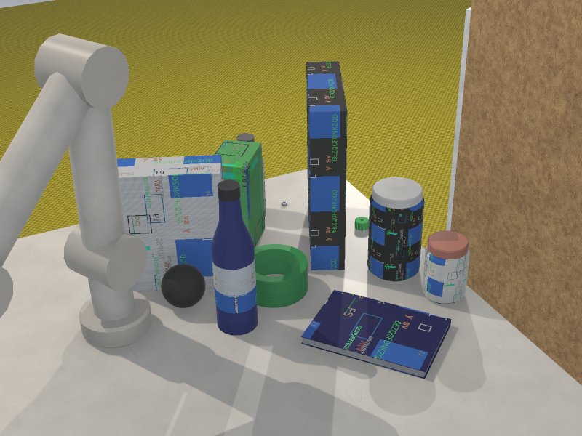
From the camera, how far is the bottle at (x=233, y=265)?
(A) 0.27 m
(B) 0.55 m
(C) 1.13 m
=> C
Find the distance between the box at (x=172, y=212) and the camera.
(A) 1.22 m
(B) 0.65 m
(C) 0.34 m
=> A
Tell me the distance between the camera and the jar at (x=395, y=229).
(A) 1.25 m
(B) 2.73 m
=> A
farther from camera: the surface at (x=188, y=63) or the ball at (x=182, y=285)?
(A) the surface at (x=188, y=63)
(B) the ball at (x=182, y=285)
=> A
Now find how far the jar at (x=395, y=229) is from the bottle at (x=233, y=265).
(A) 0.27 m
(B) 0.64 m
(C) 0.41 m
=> A
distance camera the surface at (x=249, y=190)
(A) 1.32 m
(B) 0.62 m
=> A
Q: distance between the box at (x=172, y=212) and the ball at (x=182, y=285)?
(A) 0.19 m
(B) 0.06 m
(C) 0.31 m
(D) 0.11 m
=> D
